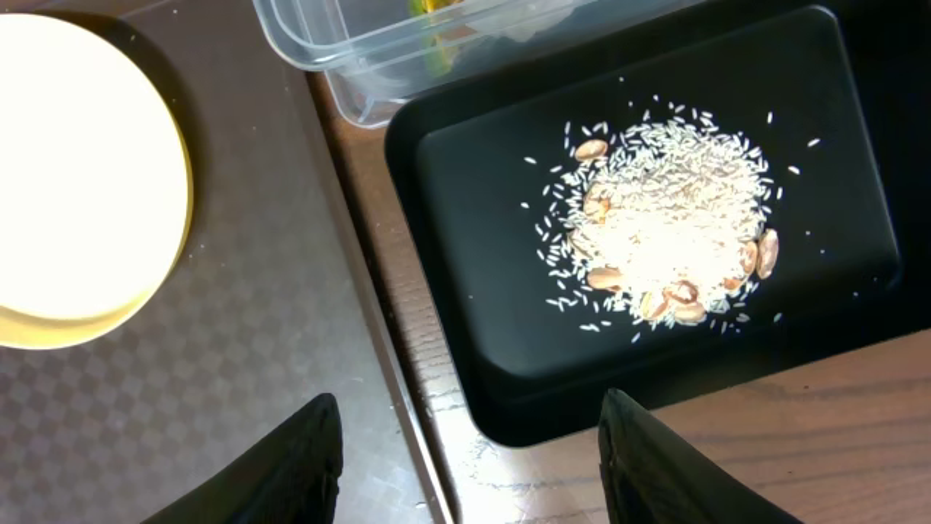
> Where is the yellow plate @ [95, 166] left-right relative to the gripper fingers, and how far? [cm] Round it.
left by 22 cm
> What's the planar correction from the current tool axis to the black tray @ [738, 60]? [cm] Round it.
right by 15 cm, up by 6 cm
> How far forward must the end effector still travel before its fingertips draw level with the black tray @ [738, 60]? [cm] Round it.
about 22 cm
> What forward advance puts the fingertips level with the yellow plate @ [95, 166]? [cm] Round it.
about 20 cm
